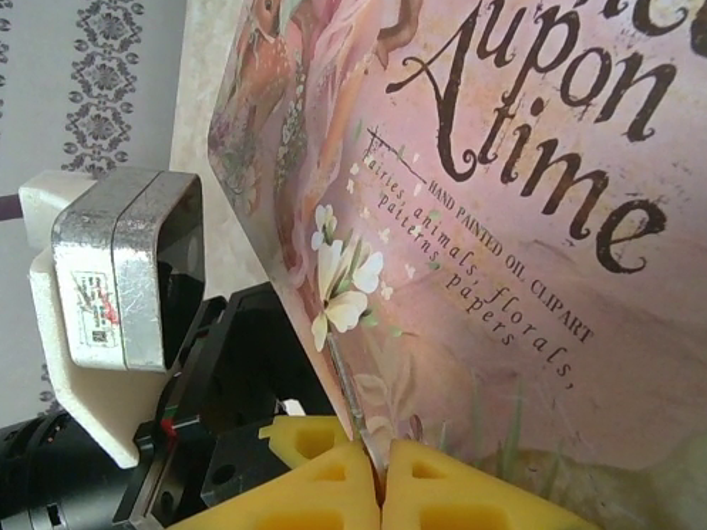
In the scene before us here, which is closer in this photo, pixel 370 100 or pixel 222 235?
pixel 370 100

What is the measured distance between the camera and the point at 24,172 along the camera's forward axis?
0.644 m

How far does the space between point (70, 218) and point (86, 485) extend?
0.092 metres

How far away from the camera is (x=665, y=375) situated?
66 millimetres

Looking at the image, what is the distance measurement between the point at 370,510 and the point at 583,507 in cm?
2.9

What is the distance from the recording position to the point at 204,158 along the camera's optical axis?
0.532 metres

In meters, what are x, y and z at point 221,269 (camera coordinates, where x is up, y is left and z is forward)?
(-0.003, 0.109, 0.469)

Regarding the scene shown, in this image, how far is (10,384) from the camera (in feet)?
2.167

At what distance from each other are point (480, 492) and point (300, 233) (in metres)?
0.086

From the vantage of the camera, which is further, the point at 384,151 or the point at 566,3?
the point at 384,151

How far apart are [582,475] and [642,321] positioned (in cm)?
2.3

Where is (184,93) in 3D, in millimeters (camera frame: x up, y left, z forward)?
(189, 185, 618)

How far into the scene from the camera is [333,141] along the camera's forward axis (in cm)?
13.4

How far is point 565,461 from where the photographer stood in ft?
0.252

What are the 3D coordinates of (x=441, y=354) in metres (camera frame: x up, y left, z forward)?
(-0.016, -0.015, 0.097)

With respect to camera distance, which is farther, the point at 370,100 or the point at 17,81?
the point at 17,81

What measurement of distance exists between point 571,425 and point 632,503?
1.2 centimetres

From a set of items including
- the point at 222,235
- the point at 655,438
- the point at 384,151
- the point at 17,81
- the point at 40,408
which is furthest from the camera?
the point at 40,408

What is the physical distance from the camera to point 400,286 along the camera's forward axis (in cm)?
10.8

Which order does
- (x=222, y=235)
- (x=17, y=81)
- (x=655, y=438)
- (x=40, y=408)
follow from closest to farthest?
(x=655, y=438) < (x=222, y=235) < (x=17, y=81) < (x=40, y=408)

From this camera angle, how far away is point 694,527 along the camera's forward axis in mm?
63

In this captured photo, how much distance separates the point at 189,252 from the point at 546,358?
103mm

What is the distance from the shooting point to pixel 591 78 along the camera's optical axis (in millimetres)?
76
